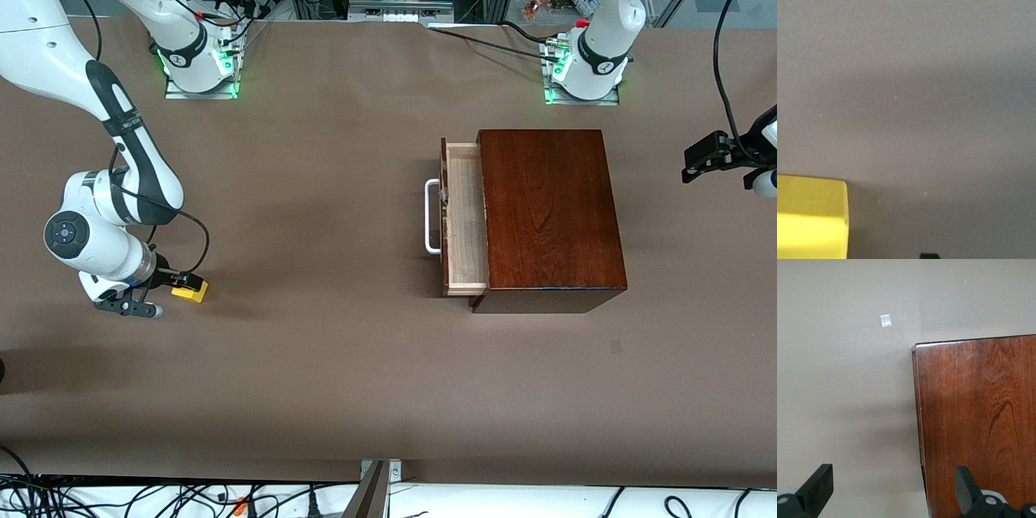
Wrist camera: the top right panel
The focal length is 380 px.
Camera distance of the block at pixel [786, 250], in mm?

Approx. 141 mm

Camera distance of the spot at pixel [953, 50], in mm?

Approx. 185 mm

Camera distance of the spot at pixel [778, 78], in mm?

Approx. 174 mm

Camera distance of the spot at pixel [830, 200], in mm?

Approx. 161 mm

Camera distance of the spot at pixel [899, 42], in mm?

Approx. 181 mm

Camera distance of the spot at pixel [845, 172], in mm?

Approx. 188 mm

